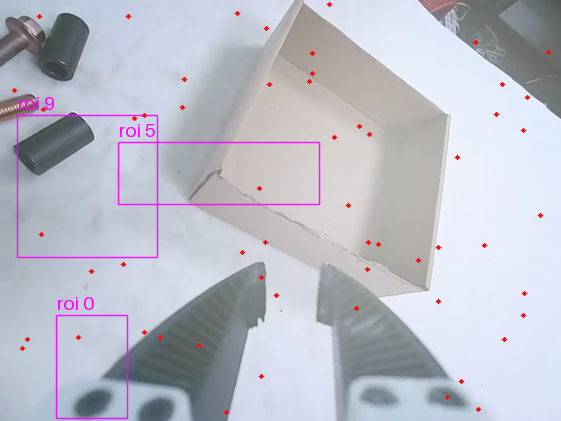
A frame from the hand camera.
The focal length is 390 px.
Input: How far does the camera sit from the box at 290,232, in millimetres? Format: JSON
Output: {"answer_mm": 243}
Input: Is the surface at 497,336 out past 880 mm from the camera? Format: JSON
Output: {"answer": false}
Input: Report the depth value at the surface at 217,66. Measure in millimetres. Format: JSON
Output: {"answer_mm": 287}
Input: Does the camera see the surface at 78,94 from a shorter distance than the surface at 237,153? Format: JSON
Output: {"answer": true}
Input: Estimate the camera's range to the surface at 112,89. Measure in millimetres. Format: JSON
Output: {"answer_mm": 242}
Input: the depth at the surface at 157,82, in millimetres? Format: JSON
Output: {"answer_mm": 257}
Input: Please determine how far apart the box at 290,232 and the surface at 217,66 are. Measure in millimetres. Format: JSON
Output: {"answer_mm": 137}
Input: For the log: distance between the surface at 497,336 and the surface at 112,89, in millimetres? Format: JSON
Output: {"answer_mm": 379}
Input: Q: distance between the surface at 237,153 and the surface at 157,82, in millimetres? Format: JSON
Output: {"answer_mm": 69}
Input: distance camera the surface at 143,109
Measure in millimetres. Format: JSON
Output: {"answer_mm": 247}
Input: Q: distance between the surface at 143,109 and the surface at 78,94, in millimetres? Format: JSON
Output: {"answer_mm": 36}
